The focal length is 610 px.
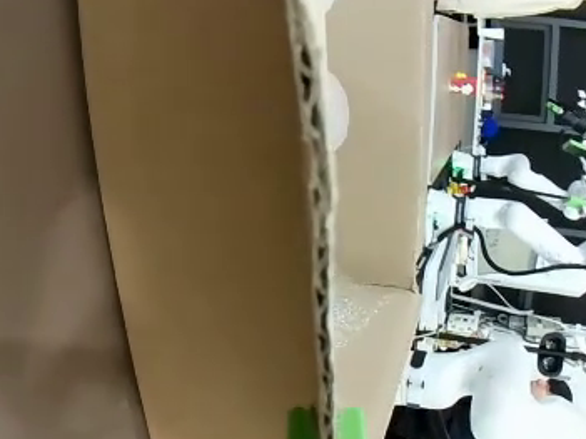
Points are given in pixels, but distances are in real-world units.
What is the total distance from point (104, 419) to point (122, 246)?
0.082 meters

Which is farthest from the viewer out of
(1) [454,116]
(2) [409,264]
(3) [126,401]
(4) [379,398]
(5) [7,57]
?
(1) [454,116]

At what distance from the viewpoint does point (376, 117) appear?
0.431m

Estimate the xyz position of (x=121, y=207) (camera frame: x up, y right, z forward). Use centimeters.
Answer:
(0.5, -6.8, 23.2)

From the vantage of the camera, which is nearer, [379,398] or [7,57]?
[7,57]

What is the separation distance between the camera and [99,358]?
0.251 meters

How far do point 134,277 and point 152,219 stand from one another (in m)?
0.032

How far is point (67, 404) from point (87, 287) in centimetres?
4.9

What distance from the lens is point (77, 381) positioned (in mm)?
236

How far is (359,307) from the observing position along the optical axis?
43.4 centimetres

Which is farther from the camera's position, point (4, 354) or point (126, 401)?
point (126, 401)

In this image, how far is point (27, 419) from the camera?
208 millimetres

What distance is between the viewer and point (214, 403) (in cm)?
24.2

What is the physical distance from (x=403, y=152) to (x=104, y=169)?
0.259 metres

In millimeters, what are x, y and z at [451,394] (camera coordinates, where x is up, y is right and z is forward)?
(-329, 301, 1087)

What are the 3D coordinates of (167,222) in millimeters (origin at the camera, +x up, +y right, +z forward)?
(-1, -46, 221)

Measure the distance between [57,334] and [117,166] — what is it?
0.071 metres

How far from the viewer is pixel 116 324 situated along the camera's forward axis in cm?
26.1

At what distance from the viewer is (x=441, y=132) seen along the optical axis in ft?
7.336

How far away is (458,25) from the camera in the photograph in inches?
101.29

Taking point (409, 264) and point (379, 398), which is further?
point (409, 264)

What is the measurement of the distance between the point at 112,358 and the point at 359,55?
27.0 cm

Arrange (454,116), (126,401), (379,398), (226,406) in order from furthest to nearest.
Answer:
1. (454,116)
2. (379,398)
3. (126,401)
4. (226,406)
